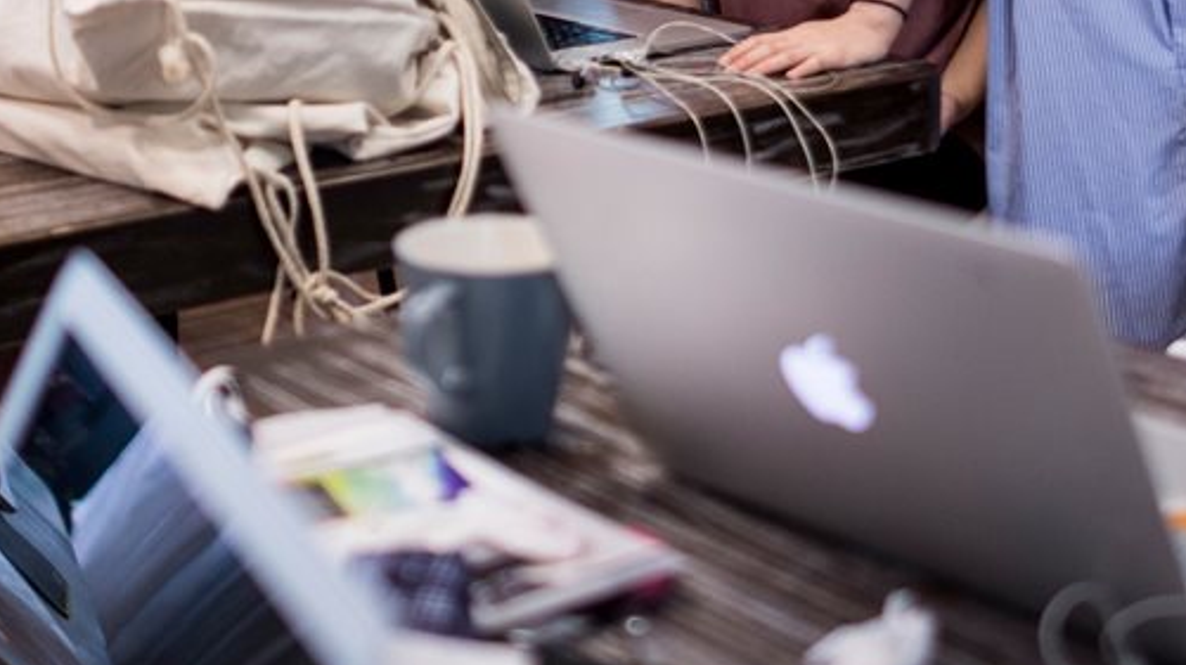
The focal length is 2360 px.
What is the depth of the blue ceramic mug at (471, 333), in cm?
115.4
